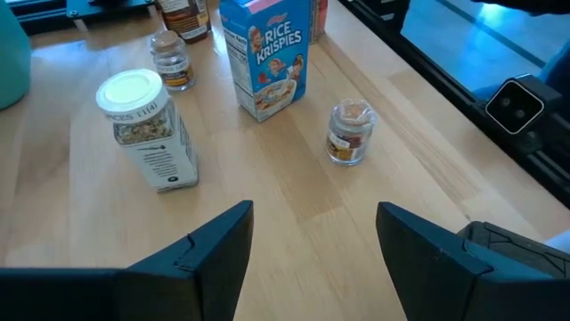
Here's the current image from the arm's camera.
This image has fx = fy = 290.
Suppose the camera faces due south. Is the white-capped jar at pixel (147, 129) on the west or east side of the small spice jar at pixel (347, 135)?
east
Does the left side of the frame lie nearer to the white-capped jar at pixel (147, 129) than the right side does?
yes
